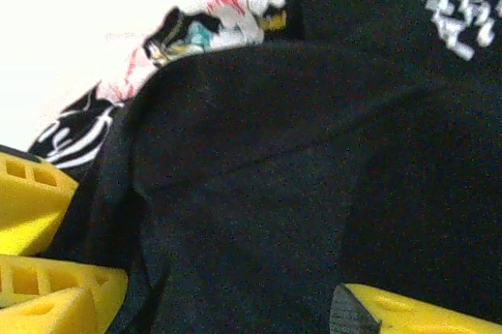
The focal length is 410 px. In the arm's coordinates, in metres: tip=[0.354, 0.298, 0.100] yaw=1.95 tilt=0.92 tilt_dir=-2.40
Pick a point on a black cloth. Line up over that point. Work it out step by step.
Black cloth: at (270, 174)
Spot straight below the gripper: (269, 310)
Gap right in the picture ≈ 0.005 m
Gap up in the picture ≈ 0.042 m
Picture right, in the arm's axes = (cos(yaw), sin(yaw)) = (cos(1.95), sin(1.95)) = (-0.370, 0.929)
Picture up, in the arm's axes = (-sin(yaw), cos(yaw)) = (-0.929, -0.370)
Move = gap right × picture right + gap up × picture up = 0.005 × (-0.370, 0.929) + 0.042 × (-0.929, -0.370) = (-0.041, -0.011) m
New position = tip + move = (0.354, 0.298) + (-0.041, -0.011) = (0.313, 0.287) m
Distance to move = √((-0.041)² + (-0.011)²) = 0.042 m
Already lined up (within 0.02 m)? 0.042 ≥ 0.02, so no
